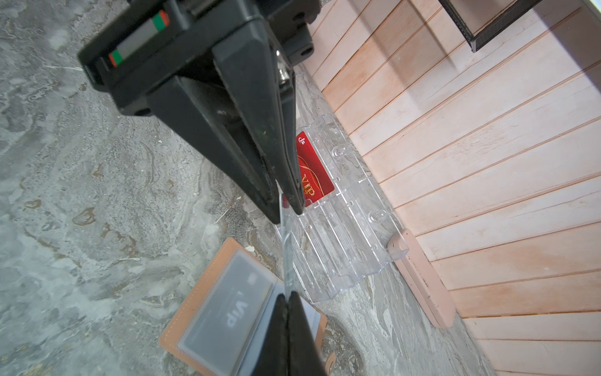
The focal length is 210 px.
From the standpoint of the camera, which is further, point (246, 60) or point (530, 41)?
point (530, 41)

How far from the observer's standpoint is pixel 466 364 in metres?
0.406

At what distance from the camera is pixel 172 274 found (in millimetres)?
202

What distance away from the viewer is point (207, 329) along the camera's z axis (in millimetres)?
194

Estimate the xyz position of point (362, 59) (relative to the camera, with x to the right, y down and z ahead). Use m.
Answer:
(0.178, -0.280, 0.499)

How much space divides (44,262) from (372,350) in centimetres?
37.2

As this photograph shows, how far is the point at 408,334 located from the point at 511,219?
30.0 cm

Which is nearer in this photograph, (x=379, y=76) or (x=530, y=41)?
(x=530, y=41)

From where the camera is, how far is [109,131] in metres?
0.223

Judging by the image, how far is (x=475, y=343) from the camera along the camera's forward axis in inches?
17.92

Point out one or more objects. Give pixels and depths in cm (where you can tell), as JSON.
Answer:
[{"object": "dark card lettered VIP", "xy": [227, 312], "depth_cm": 20.9}, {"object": "thin light blue card", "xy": [284, 247]}, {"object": "red VIP card", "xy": [312, 169], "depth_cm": 28.9}, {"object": "tan card holder", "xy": [195, 299], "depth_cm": 20.0}]

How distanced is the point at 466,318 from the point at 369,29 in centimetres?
66.7

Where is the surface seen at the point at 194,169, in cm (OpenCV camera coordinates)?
(-11.5, -1.9, 26.0)

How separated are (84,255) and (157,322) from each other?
8.0 centimetres

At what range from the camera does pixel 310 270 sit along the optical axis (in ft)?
0.963

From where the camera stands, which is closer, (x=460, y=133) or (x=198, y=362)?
(x=198, y=362)

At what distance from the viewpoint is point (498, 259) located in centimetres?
43.8

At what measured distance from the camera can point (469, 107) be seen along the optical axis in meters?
0.404
